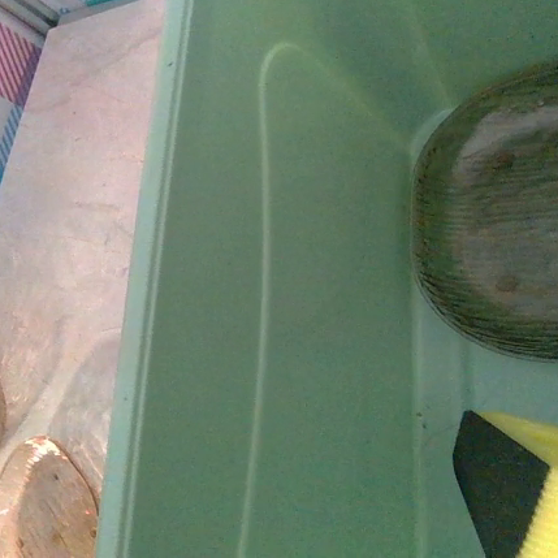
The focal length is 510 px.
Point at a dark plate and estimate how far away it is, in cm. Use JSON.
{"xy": [523, 233], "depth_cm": 25.2}
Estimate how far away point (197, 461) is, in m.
0.15
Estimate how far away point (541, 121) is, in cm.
26.0
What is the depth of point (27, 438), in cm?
45.5
